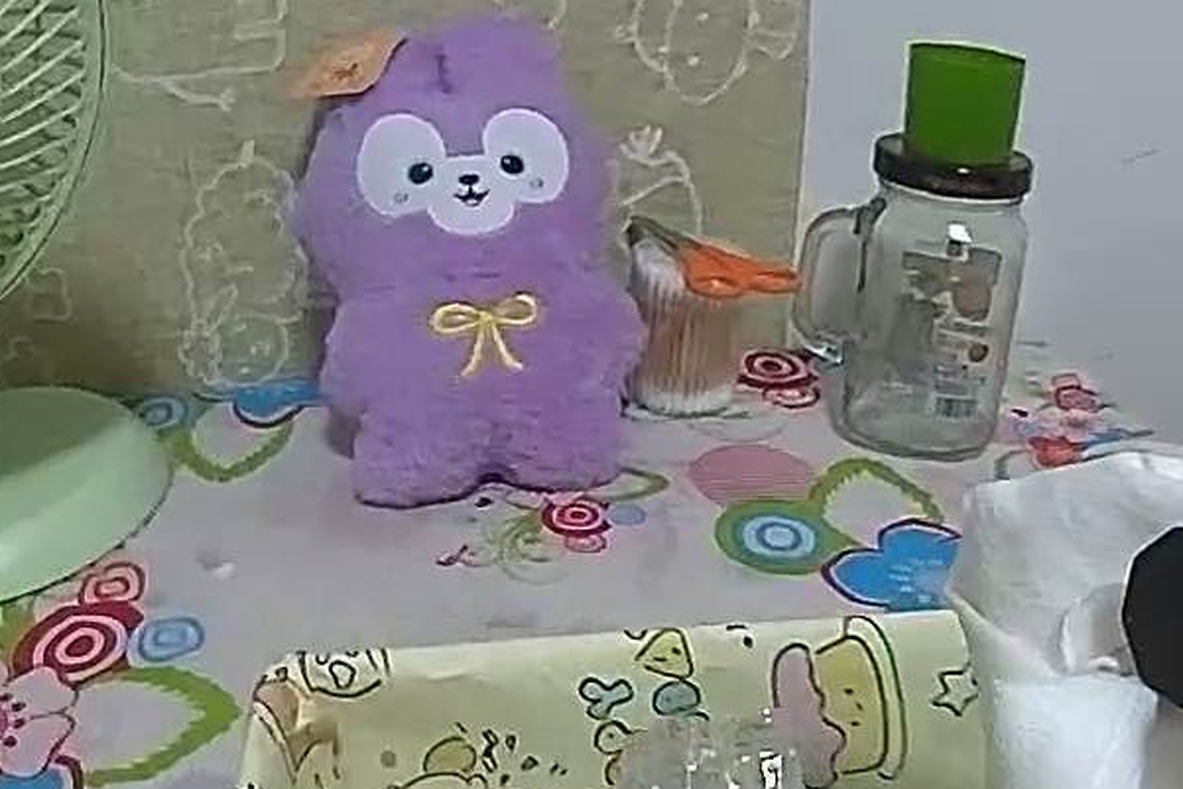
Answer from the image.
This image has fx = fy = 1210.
width of the purple plush toy in scene	12.0 centimetres
range to the purple plush toy	48.4 centimetres
